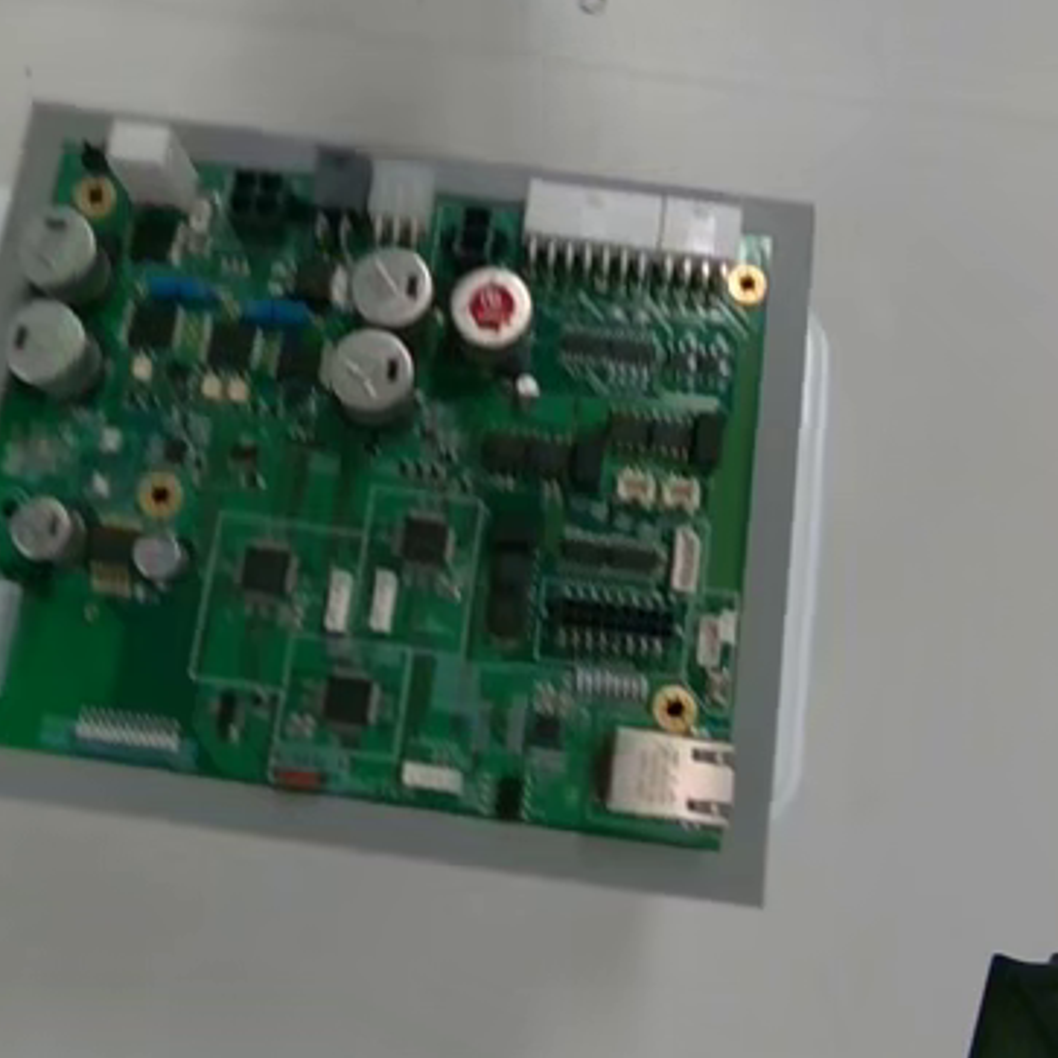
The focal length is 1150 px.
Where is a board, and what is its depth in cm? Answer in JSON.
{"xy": [552, 575], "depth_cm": 25.4}
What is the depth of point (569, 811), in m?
0.243
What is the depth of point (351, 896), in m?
0.376
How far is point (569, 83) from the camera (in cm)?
45.7
